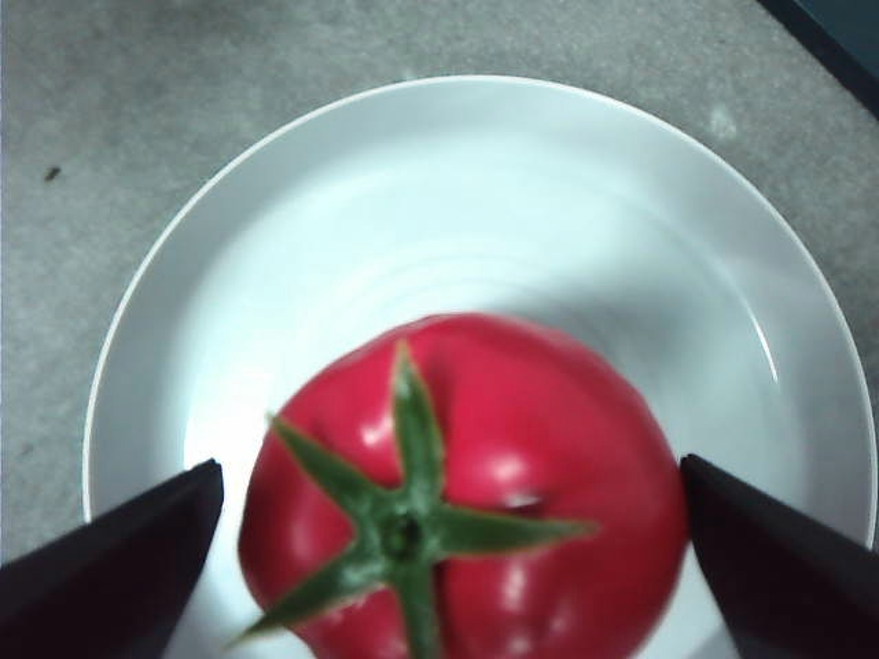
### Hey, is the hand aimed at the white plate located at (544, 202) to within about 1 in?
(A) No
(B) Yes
A

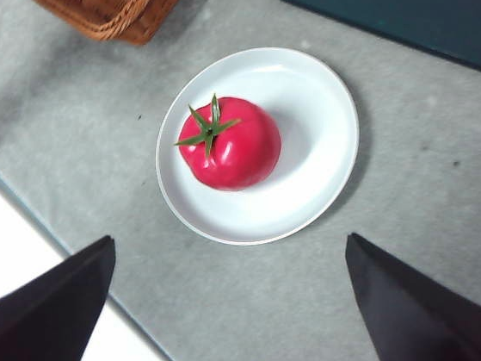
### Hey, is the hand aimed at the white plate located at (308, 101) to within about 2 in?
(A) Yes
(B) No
B

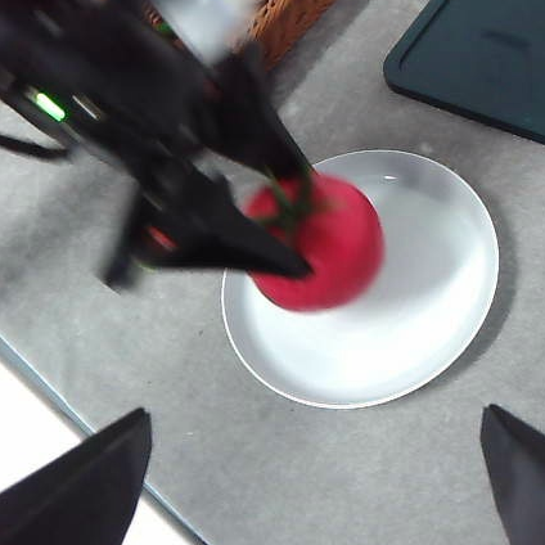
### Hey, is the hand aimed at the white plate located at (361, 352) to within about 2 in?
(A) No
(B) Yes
A

